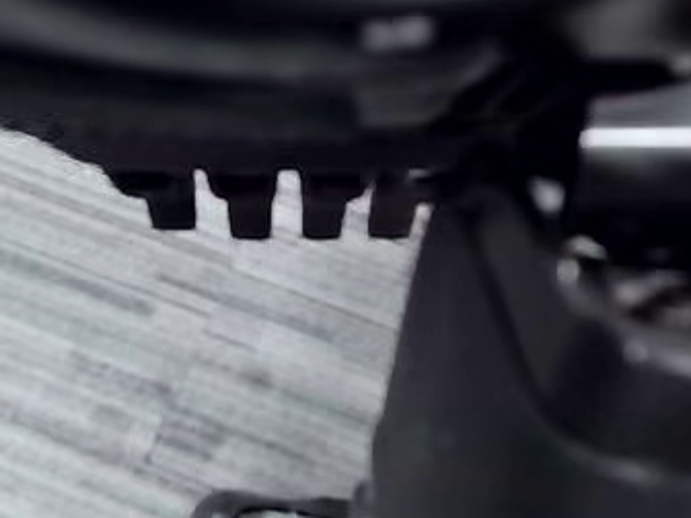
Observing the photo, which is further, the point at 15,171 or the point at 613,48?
the point at 15,171

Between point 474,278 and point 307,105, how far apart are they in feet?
0.08

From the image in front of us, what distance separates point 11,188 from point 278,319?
0.924 feet

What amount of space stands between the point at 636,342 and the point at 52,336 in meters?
0.54

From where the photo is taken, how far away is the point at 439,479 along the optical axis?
68 millimetres

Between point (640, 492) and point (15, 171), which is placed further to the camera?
point (15, 171)

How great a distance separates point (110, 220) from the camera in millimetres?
554

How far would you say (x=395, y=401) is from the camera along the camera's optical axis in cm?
7.9

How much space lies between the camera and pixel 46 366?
0.50m

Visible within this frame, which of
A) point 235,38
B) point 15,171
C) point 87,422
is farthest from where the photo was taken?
point 15,171

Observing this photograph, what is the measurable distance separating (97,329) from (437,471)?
506mm

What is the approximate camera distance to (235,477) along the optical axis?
49.1 centimetres

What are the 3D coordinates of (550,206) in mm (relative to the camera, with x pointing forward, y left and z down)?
(58, -19, -5)

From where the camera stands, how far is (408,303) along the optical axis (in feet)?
0.25

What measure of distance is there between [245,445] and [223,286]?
0.14 metres

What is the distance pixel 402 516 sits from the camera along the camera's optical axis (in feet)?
0.25

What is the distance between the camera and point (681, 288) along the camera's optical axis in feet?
0.19

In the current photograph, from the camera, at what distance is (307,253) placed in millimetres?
566

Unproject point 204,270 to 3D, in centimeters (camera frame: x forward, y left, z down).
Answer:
(54.9, 12.8, 1.2)

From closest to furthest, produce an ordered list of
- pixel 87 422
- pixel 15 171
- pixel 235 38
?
pixel 235 38
pixel 87 422
pixel 15 171

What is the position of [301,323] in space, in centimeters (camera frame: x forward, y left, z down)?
(54.2, 3.9, 6.0)

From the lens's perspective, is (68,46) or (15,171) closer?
(68,46)

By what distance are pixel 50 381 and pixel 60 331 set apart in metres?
0.04
